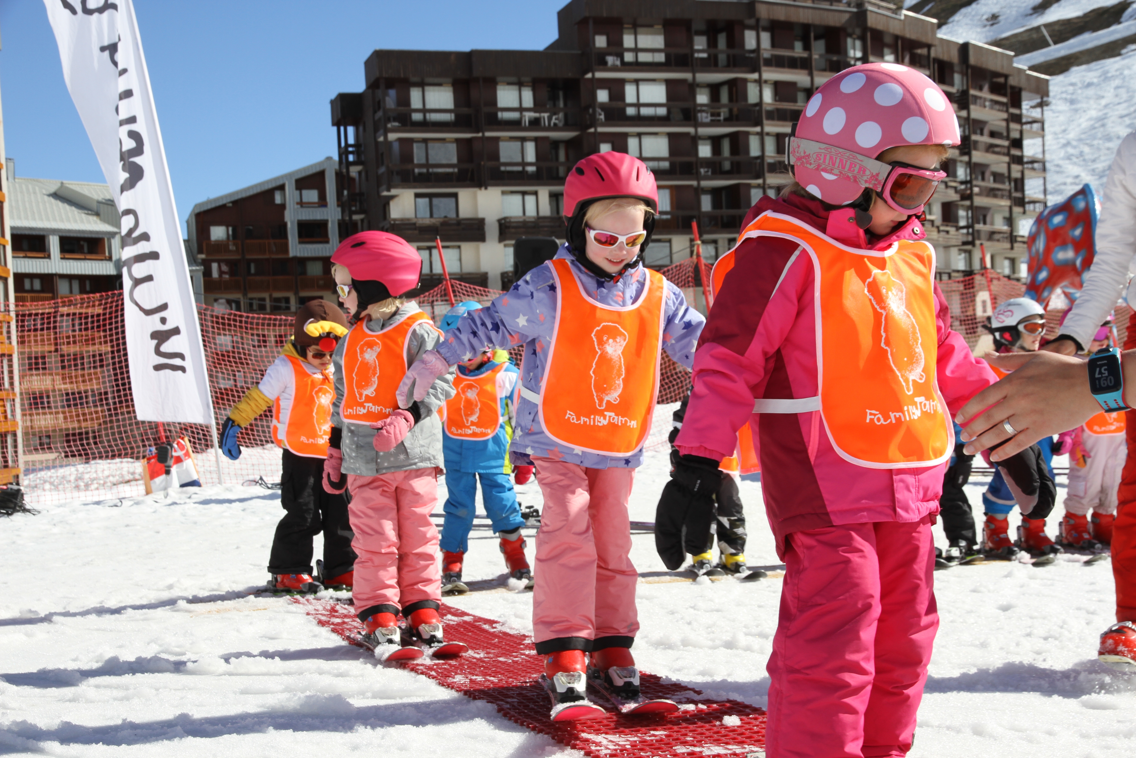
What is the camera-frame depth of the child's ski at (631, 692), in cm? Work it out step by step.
Opposite edges: (588, 668), (677, 709)
Actual size across the line of sight: about 31.9 cm
Apparent size = sqrt((677 - 588)^2 + (709 - 668)^2) = 98 px
Focal length: about 900 px
Depth = focal length * actual size / apparent size = 900 * 31.9 / 98 = 293.0 cm
